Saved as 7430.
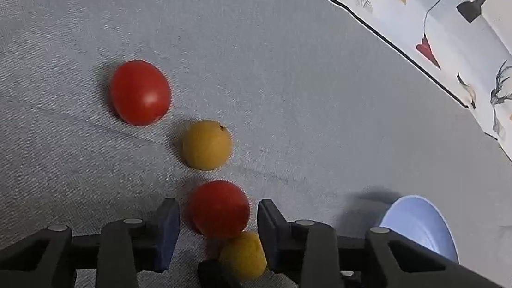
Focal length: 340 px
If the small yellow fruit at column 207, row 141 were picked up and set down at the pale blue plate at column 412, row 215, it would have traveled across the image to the right.
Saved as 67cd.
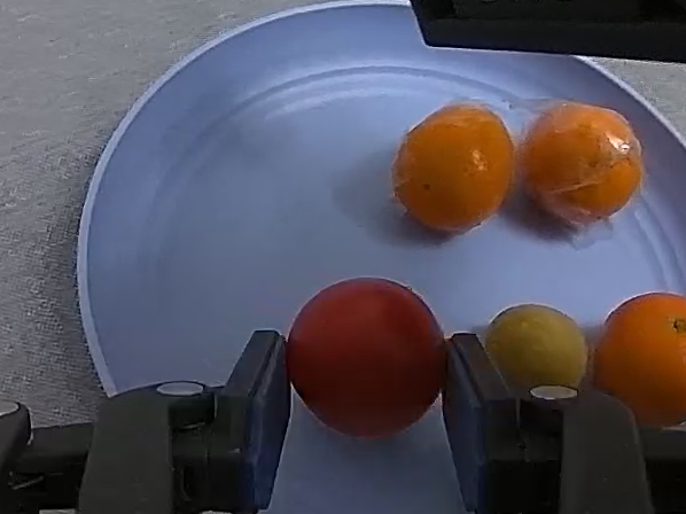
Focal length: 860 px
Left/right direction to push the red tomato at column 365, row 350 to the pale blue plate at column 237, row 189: left.
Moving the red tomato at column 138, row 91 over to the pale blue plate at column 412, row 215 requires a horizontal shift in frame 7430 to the right.
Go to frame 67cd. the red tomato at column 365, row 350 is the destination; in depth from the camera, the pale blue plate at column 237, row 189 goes closer
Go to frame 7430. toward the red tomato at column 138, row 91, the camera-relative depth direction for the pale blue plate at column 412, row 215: closer
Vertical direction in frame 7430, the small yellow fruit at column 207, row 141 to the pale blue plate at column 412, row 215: down.
